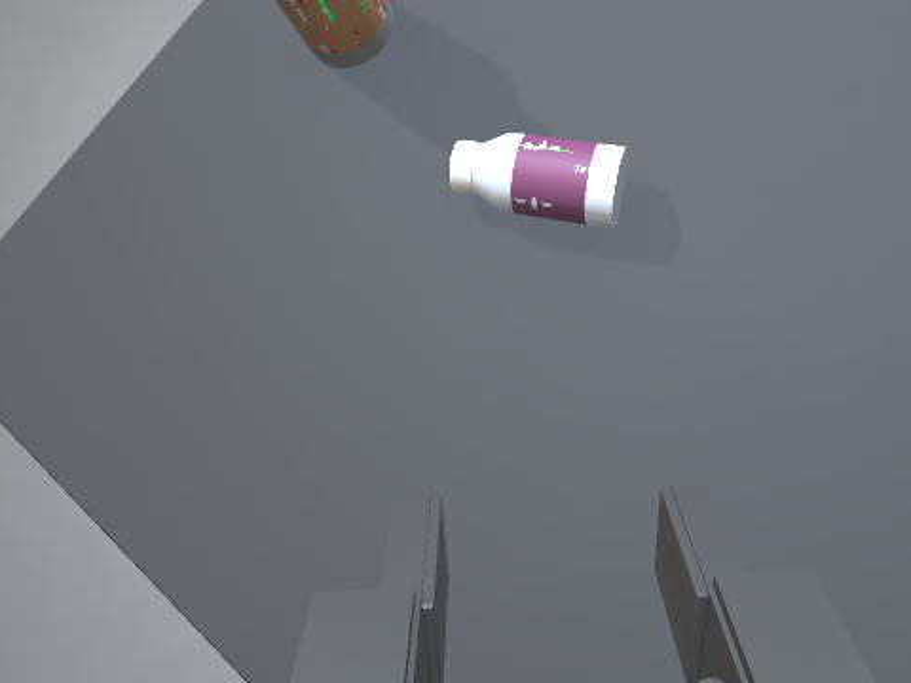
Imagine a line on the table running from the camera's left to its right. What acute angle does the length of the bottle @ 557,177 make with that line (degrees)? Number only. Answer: 14
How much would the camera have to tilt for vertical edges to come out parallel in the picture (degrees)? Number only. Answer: 70
